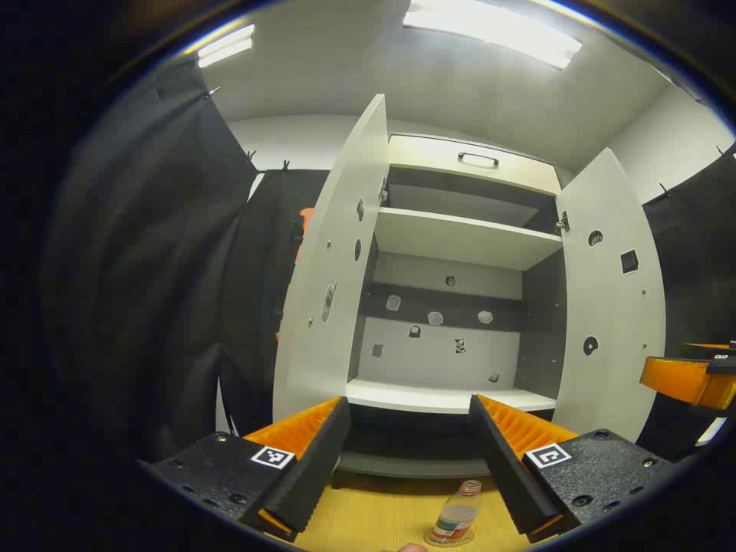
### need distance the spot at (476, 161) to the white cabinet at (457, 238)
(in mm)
242

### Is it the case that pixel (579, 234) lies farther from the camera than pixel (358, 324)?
No.

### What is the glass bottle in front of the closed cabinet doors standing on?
The cabinet doors are actually open; the bottle is on a wood-coloured surface.

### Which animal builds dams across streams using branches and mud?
Beavers build dams across streams using branches and mud.

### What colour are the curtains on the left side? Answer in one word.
Black

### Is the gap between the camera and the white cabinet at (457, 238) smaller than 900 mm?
Yes.

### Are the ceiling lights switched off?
No, the ceiling lights are on.

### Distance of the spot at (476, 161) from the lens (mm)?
524

